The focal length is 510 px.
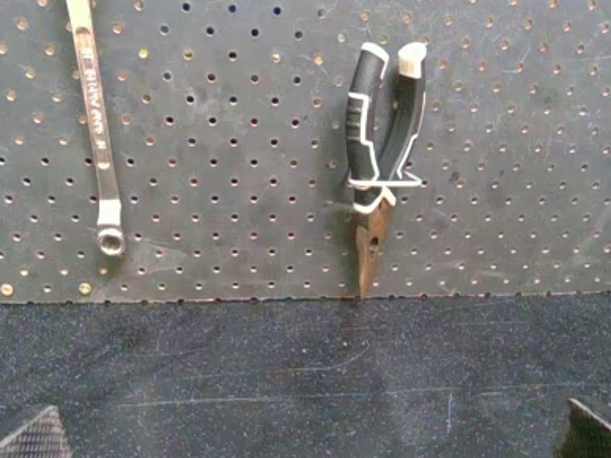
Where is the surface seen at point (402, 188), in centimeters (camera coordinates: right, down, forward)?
(6.6, -2.8, 34.9)

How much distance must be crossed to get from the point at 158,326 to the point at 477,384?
20.9 centimetres

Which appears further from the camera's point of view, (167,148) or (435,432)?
(167,148)

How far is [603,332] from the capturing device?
1.192 feet

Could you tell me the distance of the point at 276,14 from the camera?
29.6 centimetres

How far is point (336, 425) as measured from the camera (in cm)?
27.7

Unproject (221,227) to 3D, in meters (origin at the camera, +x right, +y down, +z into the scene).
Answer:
(-0.057, -0.001, 0.346)

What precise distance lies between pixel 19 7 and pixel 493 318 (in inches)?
14.14

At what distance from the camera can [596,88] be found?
0.336 meters

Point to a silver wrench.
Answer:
(90, 103)

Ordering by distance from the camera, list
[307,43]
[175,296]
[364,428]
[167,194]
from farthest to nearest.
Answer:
[175,296] → [167,194] → [307,43] → [364,428]

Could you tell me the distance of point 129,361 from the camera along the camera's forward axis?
31.0cm

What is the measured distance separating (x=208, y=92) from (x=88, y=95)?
0.068 m

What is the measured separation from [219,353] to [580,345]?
0.245 metres

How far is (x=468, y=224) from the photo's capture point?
1.202ft

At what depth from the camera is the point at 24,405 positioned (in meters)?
0.274

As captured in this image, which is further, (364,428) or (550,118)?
(550,118)

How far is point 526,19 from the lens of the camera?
313 mm
